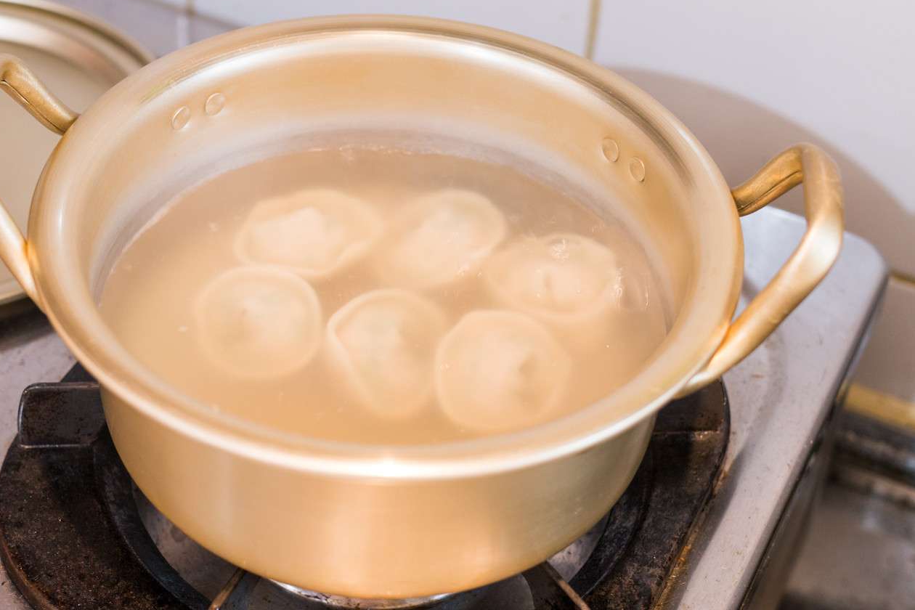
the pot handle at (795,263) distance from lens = 43.1 centimeters
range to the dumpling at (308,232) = 55.0 centimeters
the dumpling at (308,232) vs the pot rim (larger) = the pot rim
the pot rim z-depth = 39.8 centimeters
